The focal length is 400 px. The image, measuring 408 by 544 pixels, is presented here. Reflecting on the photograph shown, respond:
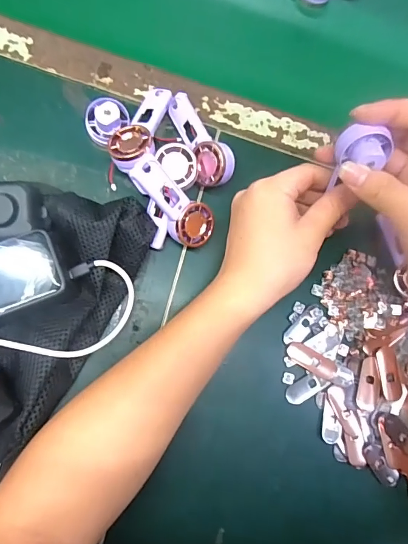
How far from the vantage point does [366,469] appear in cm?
37.4

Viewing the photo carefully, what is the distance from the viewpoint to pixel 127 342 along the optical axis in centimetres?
36.1

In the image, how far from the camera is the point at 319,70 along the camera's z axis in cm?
47.1

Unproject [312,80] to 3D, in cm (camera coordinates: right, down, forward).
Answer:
(12.7, -22.4, 47.6)

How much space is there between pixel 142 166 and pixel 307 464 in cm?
30.5

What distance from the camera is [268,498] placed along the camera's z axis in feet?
1.161

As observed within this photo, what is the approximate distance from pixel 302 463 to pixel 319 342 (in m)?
0.114

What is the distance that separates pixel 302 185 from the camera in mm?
327

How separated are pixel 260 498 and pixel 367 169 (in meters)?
0.295

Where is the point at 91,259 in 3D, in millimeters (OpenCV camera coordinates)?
(-94, -10, 329)

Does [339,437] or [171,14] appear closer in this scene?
[339,437]

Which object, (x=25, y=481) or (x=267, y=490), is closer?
(x=25, y=481)

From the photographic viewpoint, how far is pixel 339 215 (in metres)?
0.331

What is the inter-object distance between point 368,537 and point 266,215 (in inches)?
12.24

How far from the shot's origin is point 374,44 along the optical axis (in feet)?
1.523

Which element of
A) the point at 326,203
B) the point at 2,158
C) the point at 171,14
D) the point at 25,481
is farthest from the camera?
the point at 171,14

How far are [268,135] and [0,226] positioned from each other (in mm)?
268

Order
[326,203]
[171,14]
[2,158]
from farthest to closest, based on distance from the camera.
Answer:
[171,14], [2,158], [326,203]

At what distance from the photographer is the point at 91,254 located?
12.94 inches

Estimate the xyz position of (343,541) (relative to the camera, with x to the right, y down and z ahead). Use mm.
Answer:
(127, 246, 354)

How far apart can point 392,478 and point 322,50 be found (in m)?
0.457

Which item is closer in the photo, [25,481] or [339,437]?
[25,481]

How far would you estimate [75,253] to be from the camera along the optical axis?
33.1 centimetres
